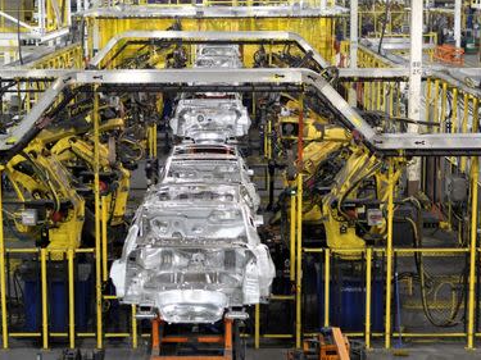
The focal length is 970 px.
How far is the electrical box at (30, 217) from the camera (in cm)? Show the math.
Endpoints: (29, 208), (29, 226)
True size ≈ 20.1 cm
Size in the image = 226 - 208 = 18 px
Distance = focal length * true size / size in the image = 970 * 20.1 / 18 = 1083.2 cm
